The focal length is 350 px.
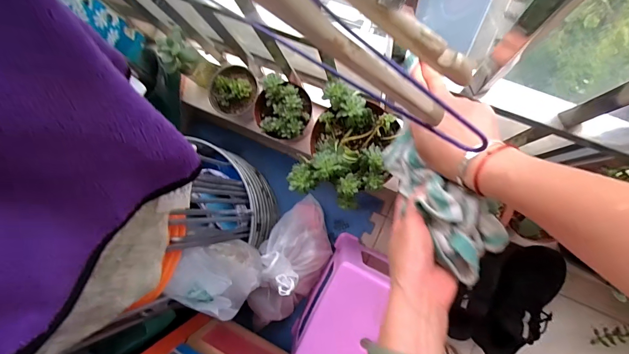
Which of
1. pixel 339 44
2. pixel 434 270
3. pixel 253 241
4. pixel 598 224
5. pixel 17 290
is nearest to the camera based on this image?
pixel 17 290

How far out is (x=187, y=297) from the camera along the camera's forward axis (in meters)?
0.52

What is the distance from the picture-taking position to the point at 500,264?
71.7 cm

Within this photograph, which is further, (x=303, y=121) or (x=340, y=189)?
(x=303, y=121)

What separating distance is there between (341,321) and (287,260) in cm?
15.5

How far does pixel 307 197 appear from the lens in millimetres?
880

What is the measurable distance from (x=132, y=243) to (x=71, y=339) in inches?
4.19

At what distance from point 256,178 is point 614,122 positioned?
2.083ft

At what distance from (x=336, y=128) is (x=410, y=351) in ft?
1.45

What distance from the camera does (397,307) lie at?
30.3cm

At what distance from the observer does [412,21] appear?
0.23 metres

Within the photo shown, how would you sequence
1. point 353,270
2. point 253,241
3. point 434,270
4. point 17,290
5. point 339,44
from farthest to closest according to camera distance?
point 253,241, point 353,270, point 434,270, point 339,44, point 17,290

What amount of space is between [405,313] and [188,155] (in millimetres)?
219

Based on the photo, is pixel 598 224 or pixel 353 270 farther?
pixel 353 270

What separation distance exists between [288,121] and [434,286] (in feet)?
1.47

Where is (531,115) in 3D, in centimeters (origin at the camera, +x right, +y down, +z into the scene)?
(24.9, -7.1, 40.5)

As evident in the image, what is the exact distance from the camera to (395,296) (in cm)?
30.9

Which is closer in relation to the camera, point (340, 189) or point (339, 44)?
point (339, 44)

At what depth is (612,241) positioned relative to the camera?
23.4 centimetres

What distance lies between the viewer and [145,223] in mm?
258

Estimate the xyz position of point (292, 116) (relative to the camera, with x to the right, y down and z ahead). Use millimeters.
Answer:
(-42, -115, 677)

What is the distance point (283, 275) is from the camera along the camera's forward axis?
67.1 centimetres

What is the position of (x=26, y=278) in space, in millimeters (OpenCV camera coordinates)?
(-127, 45, 155)
